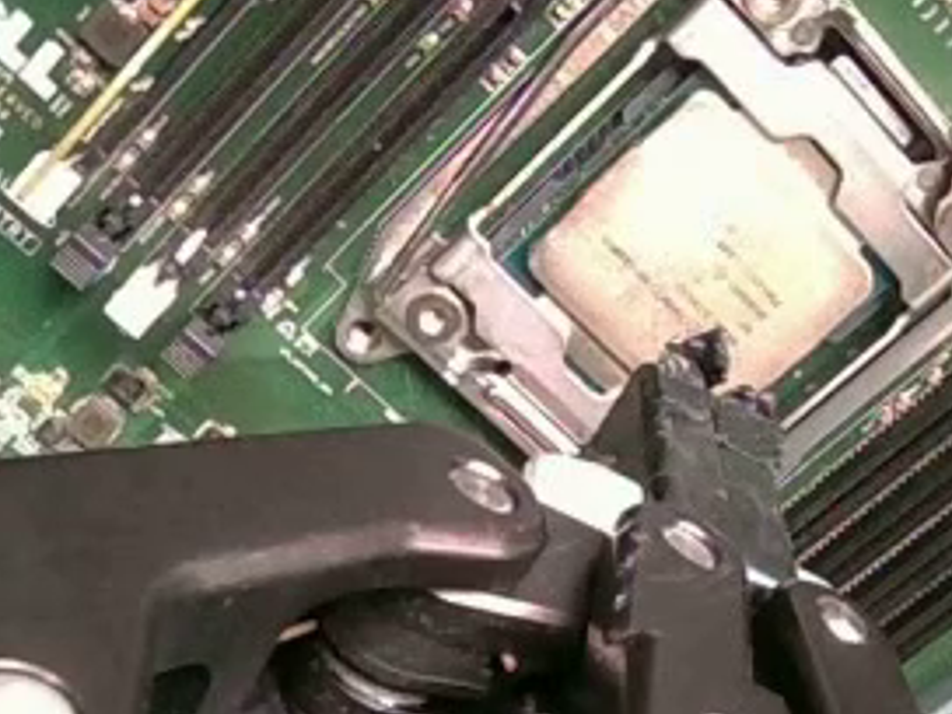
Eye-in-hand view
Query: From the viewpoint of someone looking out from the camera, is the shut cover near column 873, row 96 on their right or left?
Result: Right.
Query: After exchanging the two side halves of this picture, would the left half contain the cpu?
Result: Yes.
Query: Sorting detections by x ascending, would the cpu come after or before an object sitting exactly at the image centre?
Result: After.
